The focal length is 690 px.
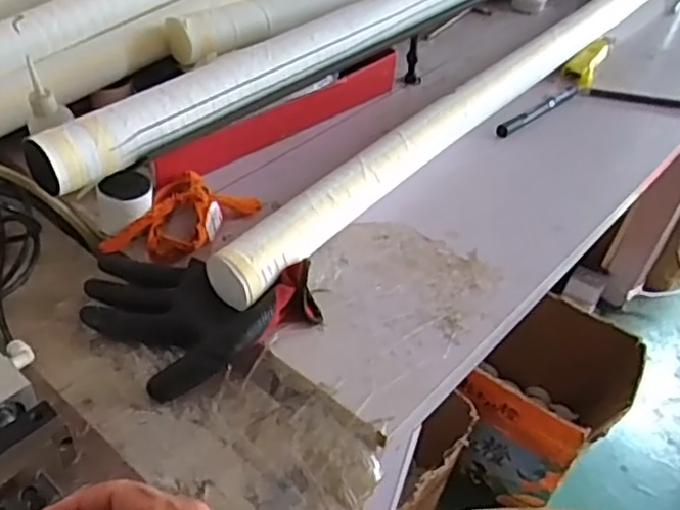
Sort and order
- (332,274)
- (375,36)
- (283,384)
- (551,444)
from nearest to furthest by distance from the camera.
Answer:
(283,384), (332,274), (375,36), (551,444)

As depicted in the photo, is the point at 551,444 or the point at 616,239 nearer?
the point at 551,444

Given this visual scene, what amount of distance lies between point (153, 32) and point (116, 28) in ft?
0.141

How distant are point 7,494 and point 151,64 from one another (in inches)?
21.27

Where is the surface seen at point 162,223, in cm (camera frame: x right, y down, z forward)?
(-17.0, -3.0, 64.5)

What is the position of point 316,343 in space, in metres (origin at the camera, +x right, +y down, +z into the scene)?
(-0.020, 0.074, 0.563)

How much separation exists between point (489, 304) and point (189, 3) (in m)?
0.511

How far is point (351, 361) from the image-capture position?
555 mm

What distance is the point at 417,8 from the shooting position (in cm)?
81.5

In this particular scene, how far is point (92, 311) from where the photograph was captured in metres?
0.562

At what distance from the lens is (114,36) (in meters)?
0.747

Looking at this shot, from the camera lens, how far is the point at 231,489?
1.552 ft

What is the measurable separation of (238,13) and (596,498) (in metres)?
1.152

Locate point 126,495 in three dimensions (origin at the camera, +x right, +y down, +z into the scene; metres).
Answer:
(-0.124, 0.140, 0.381)

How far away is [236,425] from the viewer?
512 mm

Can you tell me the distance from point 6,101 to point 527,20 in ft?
2.696

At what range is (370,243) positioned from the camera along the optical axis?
668 mm

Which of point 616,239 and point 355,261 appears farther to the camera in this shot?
point 616,239

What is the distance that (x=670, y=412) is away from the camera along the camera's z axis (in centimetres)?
153.9

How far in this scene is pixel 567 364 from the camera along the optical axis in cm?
133.7

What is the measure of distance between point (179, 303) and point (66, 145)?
0.504 ft

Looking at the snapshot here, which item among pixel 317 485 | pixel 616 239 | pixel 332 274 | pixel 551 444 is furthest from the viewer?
pixel 616 239
